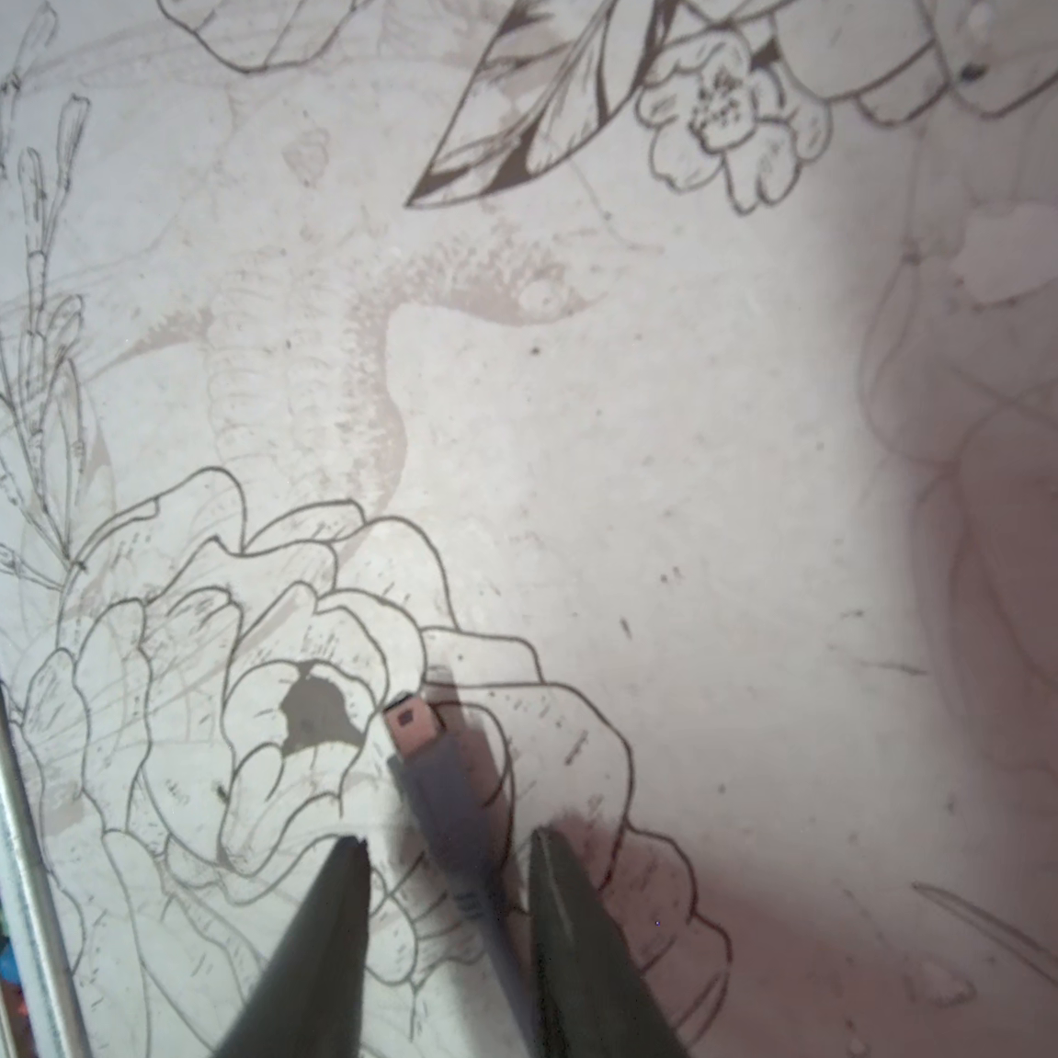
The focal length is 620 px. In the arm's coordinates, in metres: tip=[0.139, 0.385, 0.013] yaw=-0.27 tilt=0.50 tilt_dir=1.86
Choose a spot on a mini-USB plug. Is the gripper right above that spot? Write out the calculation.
Mini-USB plug: pixel (425, 753)
Spot straight below the gripper: (457, 863)
Error right in the image: about -0.005 m
Error up in the image: about 0.016 m
Image right, in the arm's axes = (cos(yaw), sin(yaw)) = (cos(-0.27), sin(-0.27)) = (0.964, -0.267)
Image up, in the arm's axes = (-sin(yaw), cos(yaw)) = (0.267, 0.964)
Move = error right * image right + error up * image up = -0.005 * (0.964, -0.267) + 0.016 * (0.267, 0.964) = (-0.001, 0.017) m
New position = tip + move = (0.139, 0.385) + (-0.001, 0.017) = (0.138, 0.402) m
Length of the move = sqrt((-0.001)^2 + 0.017^2) = 0.017 m
Lined up (within 0.02 m)? 0.017 < 0.02, so yes
